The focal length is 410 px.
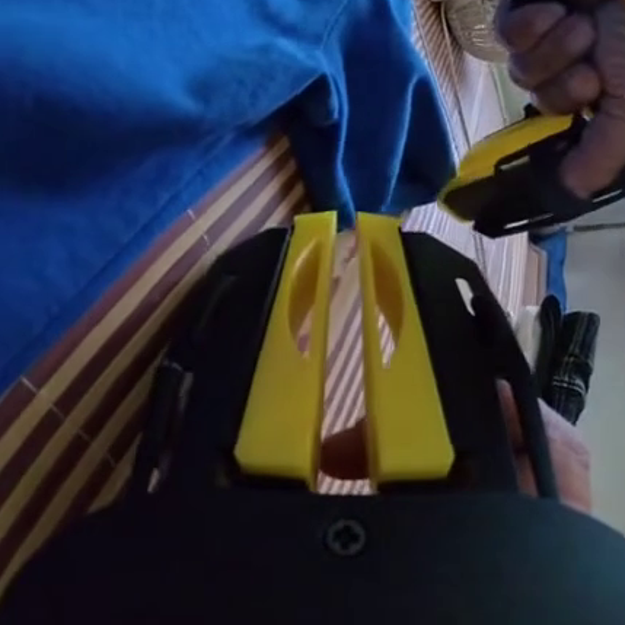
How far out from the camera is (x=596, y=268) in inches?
89.02

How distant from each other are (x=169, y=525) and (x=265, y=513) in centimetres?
1.4

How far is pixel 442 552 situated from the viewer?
50 mm

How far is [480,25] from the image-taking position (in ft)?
2.554

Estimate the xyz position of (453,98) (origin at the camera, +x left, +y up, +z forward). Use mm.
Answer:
(-302, 450, 755)

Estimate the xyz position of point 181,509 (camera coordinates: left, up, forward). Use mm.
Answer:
(20, -30, 57)

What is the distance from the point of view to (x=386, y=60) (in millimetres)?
292

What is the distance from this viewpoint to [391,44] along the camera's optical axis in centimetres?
28.9

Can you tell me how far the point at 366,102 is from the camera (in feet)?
0.985

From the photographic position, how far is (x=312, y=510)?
56 millimetres

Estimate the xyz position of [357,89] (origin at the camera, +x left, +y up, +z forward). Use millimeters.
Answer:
(-35, 179, 296)

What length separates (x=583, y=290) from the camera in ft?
7.384

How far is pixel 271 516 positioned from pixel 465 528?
2.7 cm

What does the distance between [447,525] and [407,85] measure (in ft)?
1.097

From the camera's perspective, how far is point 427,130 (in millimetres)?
350
